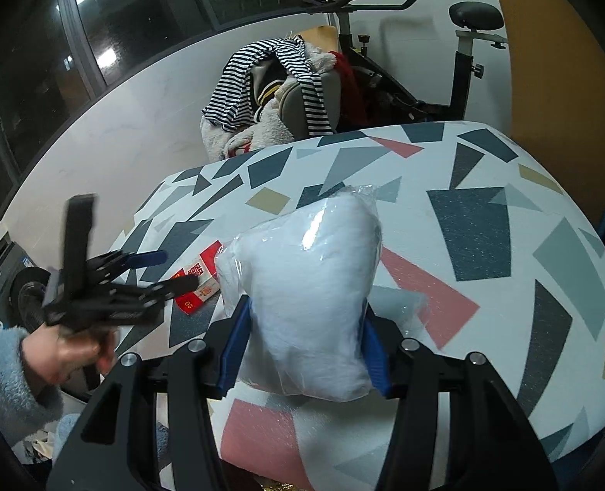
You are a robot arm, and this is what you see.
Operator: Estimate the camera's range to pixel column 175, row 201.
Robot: The depth is 0.528 m.
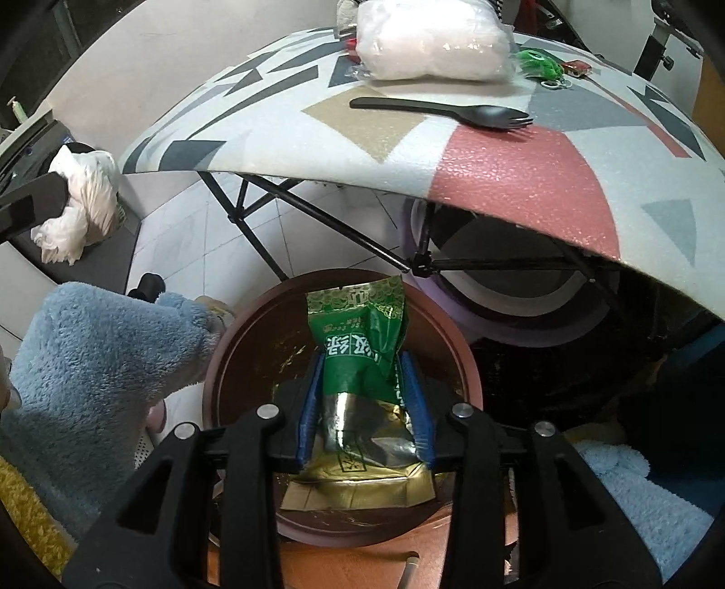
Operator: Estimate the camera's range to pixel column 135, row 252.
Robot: The depth is 1.006 m.
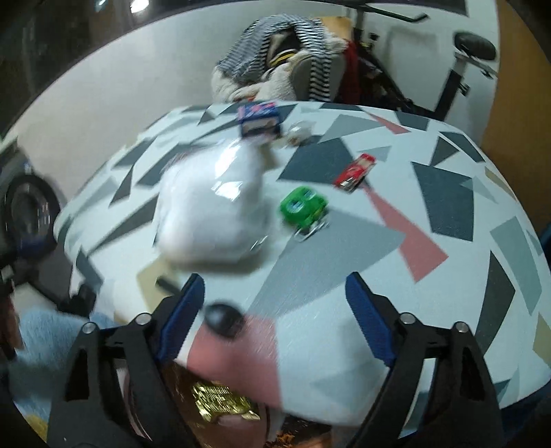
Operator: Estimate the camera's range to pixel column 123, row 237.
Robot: The depth is 0.237 m.
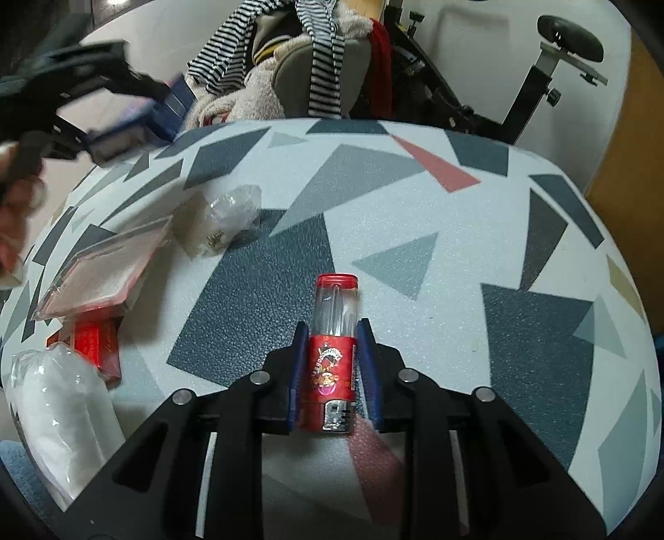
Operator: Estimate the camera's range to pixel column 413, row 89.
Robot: The depth is 0.725 m.
